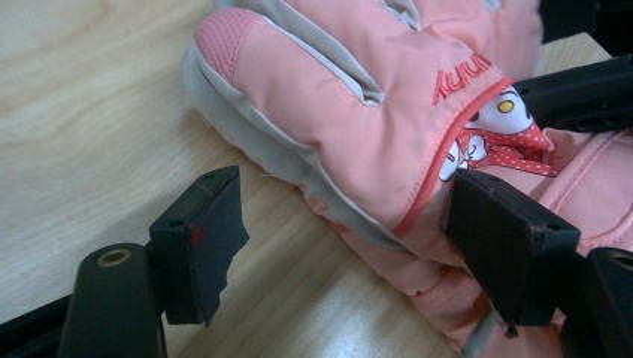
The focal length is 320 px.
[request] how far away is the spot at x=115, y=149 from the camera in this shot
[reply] 11.6 cm.
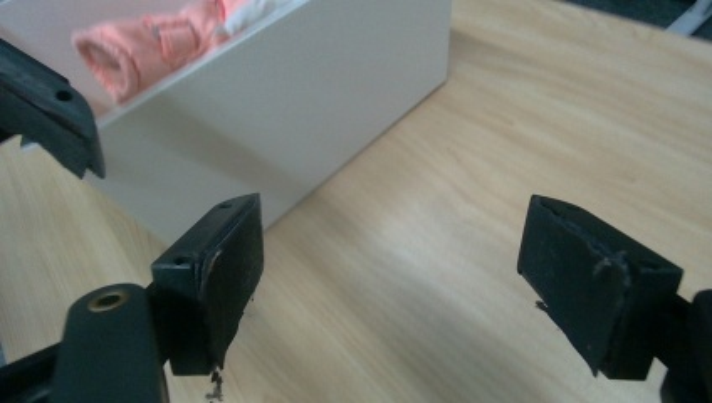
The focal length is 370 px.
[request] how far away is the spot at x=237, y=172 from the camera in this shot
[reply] 23.5 cm.
